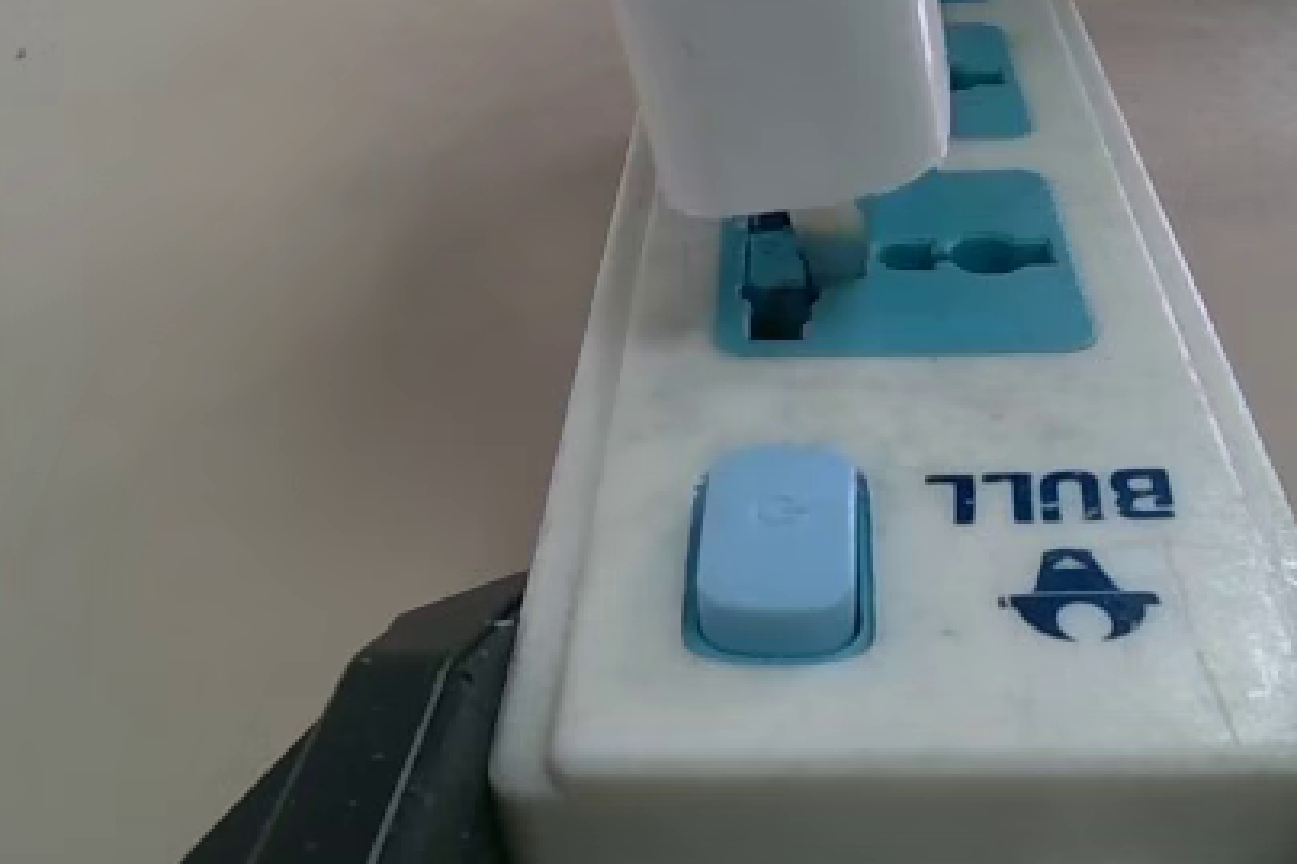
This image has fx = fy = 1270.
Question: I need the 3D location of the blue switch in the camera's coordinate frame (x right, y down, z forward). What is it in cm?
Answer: (0.0, 0.1, 8.8)

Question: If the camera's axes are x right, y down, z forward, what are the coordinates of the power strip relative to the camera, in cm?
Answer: (1.1, 1.1, 8.1)

